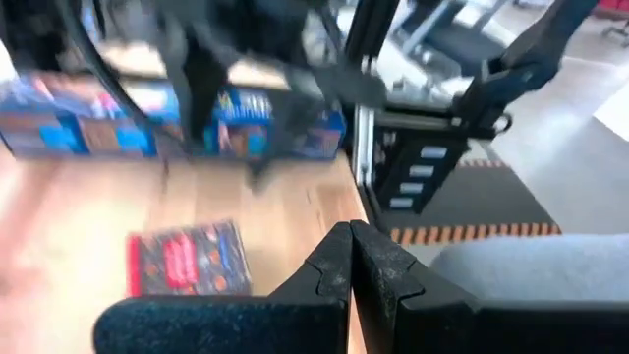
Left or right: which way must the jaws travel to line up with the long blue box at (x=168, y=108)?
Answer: Left.
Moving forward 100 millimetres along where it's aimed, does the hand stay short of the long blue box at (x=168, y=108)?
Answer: Yes.
